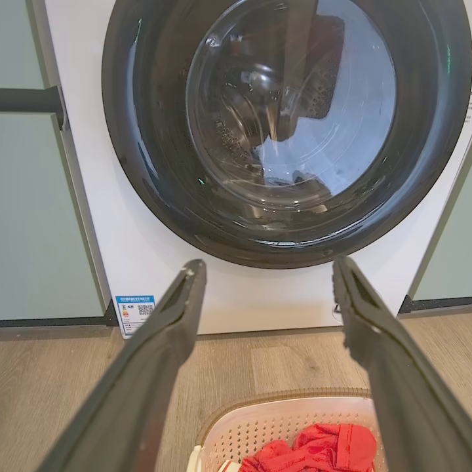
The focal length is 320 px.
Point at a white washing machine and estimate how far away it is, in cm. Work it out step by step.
Pixel: (275, 115)
Opposite edges: (72, 167), (459, 167)
Size in the image = 459 - 72 = 387 px
Real size ~ 60.8 cm
Distance = focal length * real size / size in the image = 320 * 60.8 / 387 = 50.3 cm
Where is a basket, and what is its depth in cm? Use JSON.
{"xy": [269, 418], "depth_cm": 45.2}
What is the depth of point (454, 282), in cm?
73.0
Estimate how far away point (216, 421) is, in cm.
41.2
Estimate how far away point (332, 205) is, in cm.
52.2
